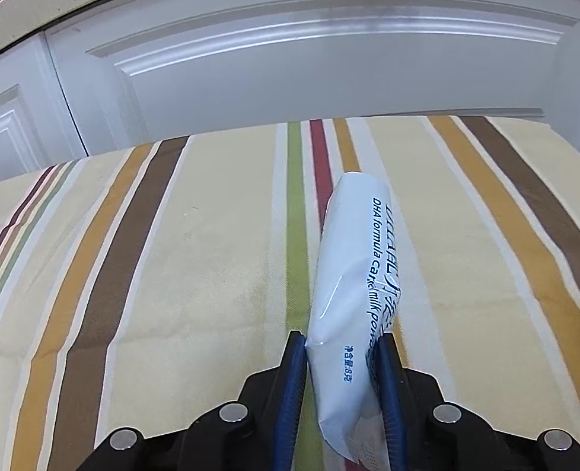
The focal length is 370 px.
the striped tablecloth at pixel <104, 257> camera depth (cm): 22.7
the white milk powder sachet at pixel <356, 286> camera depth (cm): 12.5
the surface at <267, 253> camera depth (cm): 20.8
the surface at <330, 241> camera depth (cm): 14.3
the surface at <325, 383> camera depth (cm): 9.6
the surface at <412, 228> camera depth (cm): 20.6
